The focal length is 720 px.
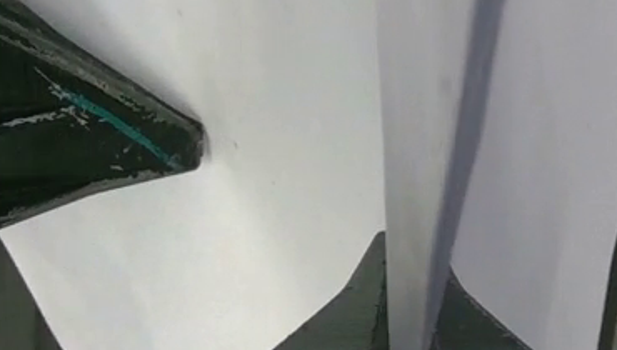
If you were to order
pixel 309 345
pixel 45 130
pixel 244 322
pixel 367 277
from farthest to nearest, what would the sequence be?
pixel 244 322 → pixel 45 130 → pixel 367 277 → pixel 309 345

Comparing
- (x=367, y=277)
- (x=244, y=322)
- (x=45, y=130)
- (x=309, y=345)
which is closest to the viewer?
(x=309, y=345)

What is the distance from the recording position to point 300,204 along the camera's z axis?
0.642ft

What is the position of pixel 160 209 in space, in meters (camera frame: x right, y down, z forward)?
(-0.040, 0.009, 0.210)

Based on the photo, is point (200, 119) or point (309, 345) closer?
point (309, 345)

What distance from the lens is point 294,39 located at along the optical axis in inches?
7.12

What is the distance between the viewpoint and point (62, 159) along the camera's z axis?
18.6 cm

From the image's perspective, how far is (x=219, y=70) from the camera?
189 millimetres

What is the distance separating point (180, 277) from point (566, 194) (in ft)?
0.47

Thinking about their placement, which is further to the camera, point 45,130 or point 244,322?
point 244,322

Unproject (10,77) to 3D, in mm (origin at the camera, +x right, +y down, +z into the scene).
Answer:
(-66, -22, 172)

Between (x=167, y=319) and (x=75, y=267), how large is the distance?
1.27 inches

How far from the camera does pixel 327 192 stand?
0.19 meters

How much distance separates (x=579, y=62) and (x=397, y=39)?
11.5 cm

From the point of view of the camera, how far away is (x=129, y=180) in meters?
0.20

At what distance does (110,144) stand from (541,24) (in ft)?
0.50

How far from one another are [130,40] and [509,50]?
0.13 metres

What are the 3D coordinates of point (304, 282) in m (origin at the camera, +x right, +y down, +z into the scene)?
(0.000, 0.030, 0.204)

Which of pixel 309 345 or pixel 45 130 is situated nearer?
pixel 309 345

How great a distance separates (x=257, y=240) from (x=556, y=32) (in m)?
0.13

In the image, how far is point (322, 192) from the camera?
0.630 ft

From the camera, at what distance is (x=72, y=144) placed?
0.607 feet

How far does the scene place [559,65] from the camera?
0.25 m
